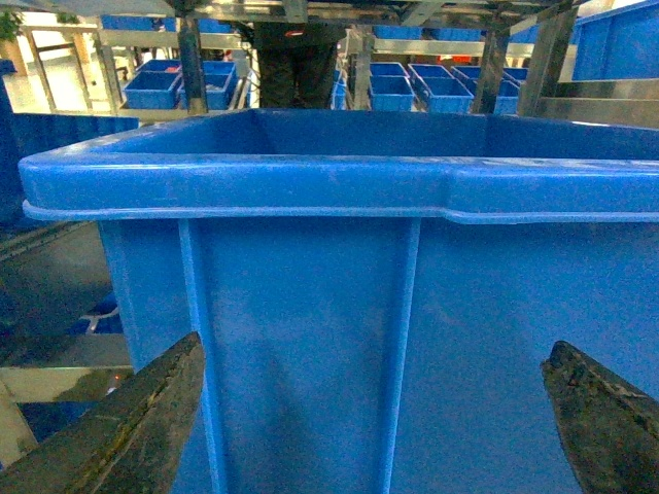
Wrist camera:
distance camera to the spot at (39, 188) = 122mm
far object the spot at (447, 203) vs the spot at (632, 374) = the spot at (632, 374)
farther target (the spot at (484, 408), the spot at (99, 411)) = the spot at (484, 408)
